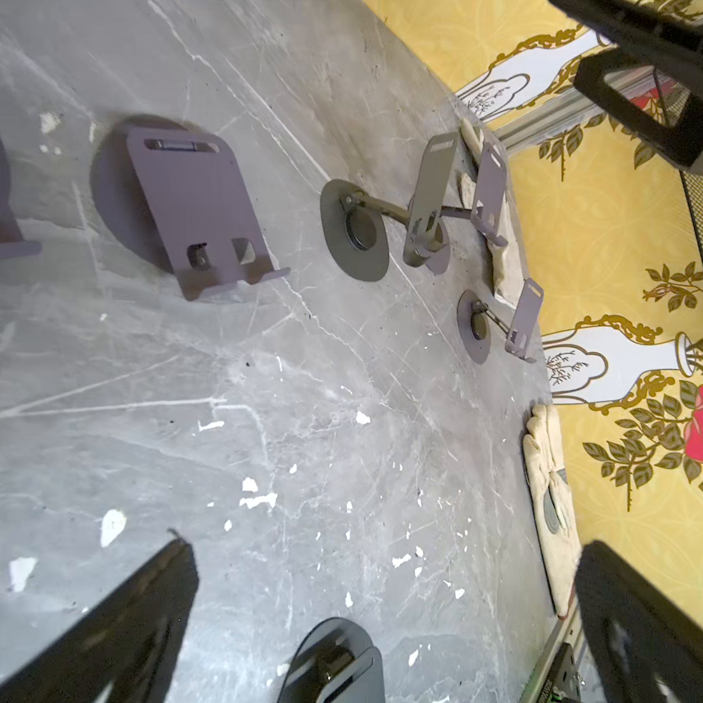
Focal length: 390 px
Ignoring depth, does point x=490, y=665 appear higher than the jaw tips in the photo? no
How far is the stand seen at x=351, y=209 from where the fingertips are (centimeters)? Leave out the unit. 27.7
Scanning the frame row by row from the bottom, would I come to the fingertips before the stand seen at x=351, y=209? yes
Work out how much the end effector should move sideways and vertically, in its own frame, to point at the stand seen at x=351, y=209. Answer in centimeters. left 2.3; up 3.1
